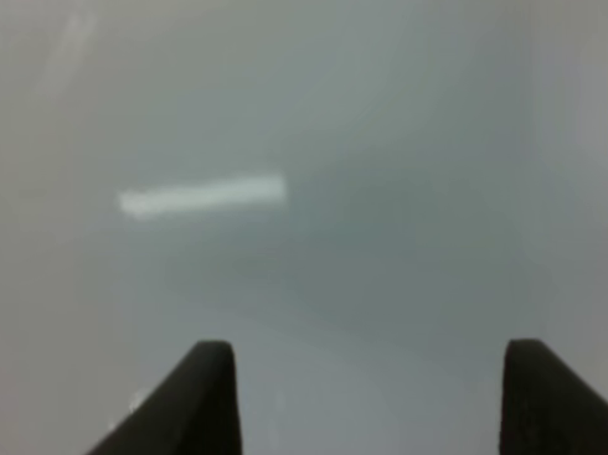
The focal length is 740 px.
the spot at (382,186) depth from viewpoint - 0.85 m
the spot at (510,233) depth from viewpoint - 0.86 m
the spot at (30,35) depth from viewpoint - 0.82 m
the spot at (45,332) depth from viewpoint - 0.88 m
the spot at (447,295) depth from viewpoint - 0.87 m
